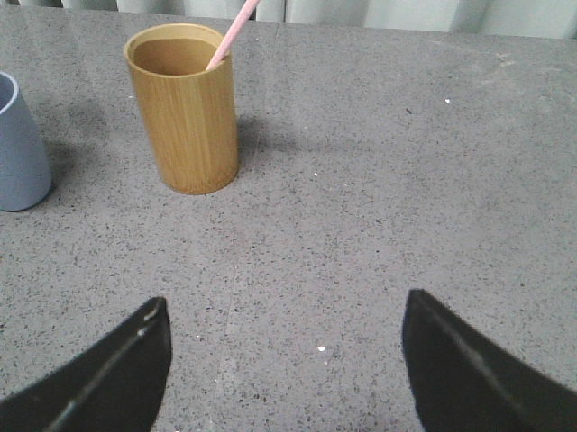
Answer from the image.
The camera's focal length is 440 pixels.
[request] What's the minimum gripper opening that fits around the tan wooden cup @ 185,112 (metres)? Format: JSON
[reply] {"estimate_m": 0.076}
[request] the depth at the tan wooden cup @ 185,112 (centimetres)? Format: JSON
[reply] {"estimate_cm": 34.3}
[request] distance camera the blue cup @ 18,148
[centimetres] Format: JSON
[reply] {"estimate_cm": 35.8}
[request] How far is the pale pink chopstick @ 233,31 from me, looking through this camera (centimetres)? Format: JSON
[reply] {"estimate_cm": 31.3}
